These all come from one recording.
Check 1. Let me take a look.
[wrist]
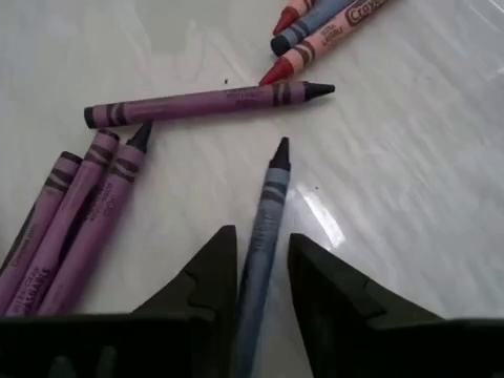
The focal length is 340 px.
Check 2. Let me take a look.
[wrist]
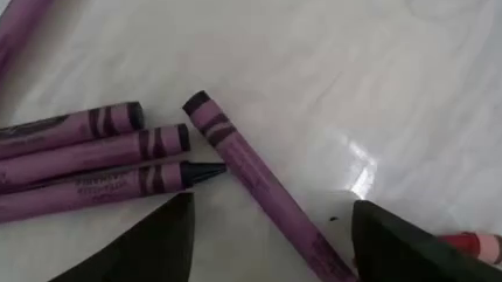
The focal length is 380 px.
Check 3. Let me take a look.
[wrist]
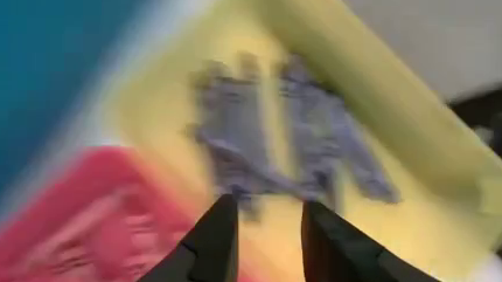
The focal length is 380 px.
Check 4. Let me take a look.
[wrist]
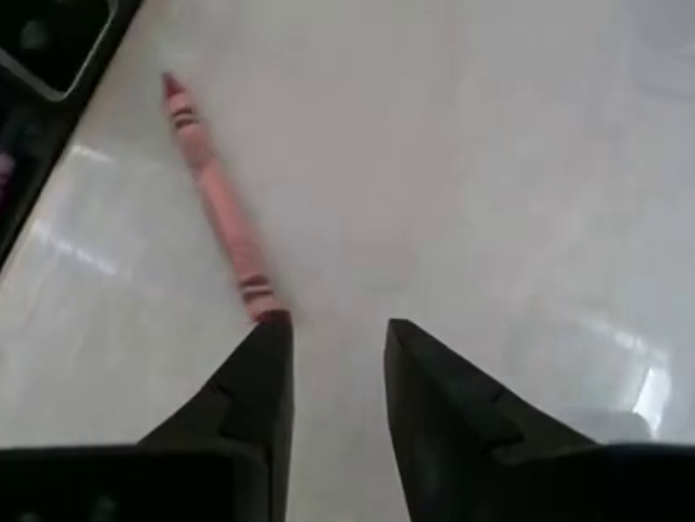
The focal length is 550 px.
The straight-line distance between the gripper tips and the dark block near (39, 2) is 140 mm.
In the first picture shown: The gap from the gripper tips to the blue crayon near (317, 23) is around 81 mm.
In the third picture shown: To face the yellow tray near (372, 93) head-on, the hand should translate 75 mm to the right and 8 mm up.
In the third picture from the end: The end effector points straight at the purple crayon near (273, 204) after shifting 1 mm to the right and 5 mm up.
